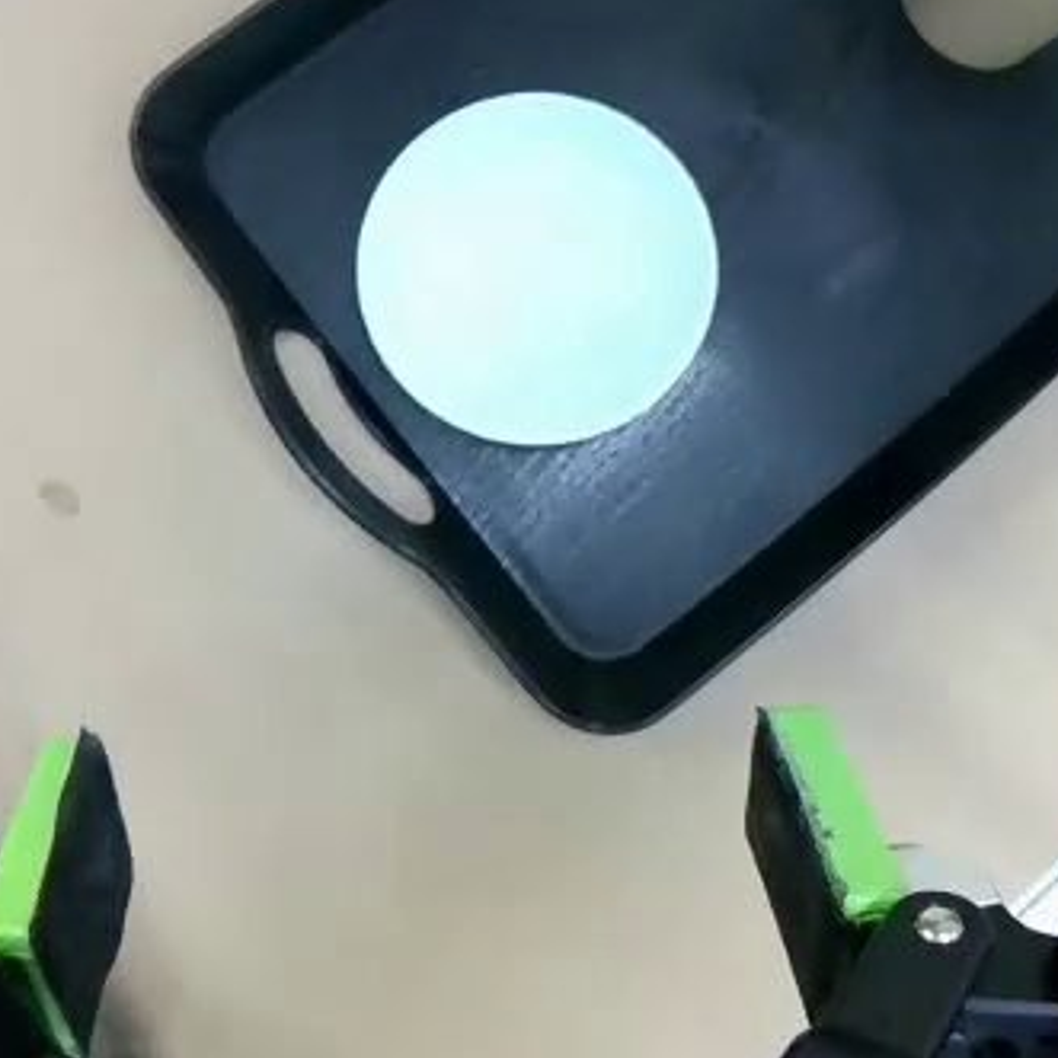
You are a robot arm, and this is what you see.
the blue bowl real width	115mm
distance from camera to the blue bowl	364mm
